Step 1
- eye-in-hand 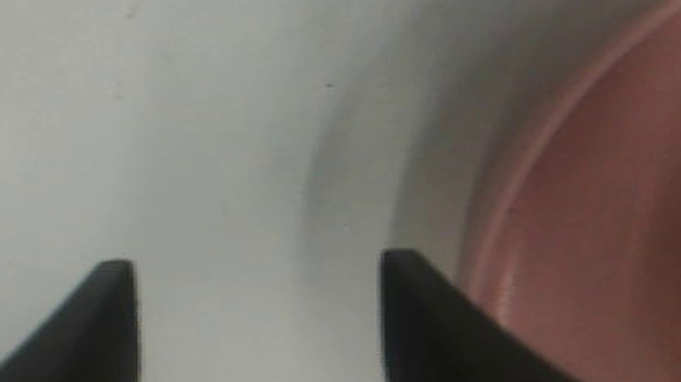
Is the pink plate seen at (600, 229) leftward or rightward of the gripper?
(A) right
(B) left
A
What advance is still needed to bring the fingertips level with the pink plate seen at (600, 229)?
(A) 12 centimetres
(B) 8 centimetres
B
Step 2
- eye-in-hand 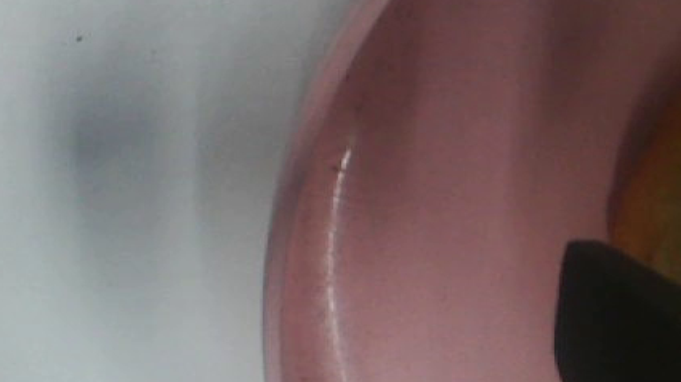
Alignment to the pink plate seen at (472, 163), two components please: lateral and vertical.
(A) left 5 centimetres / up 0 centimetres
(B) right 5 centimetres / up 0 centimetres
B
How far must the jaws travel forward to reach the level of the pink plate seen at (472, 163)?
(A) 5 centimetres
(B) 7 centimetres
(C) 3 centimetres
A
